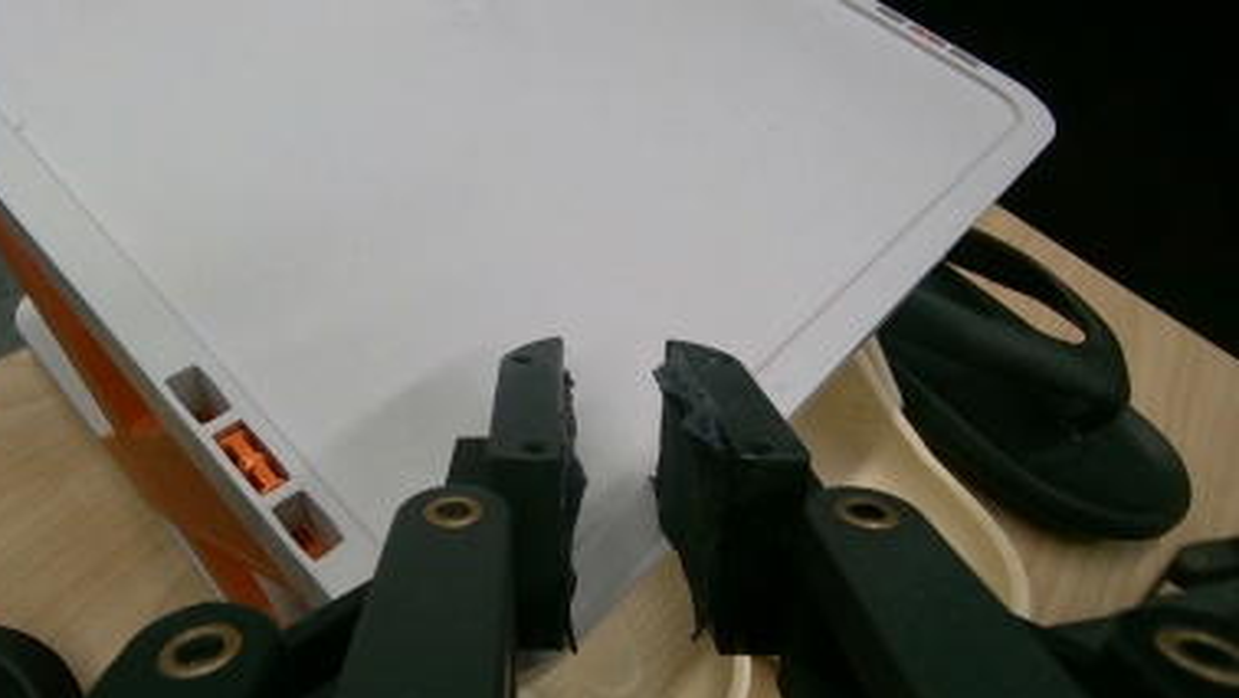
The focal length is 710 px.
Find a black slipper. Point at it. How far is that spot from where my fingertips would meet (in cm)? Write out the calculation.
Where the fingertips would meet: at (607, 406), depth ~ 11.2 cm
Black slipper: at (1014, 394), depth ~ 34.6 cm
Ahead = object depth - fingertip depth = 34.6 - 11.2 = 23.4 cm
Right of the fingertips ~ 22.0 cm
Down from the fingertips ~ -0.1 cm
Total distance = sqrt(ahead**2 + right**2 + down**2) = sqrt(23.4**2 + 22.0**2 + (-0.1)**2) = 32.1 cm
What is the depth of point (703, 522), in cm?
8.2
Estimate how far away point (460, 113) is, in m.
0.162
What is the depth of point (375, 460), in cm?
9.6
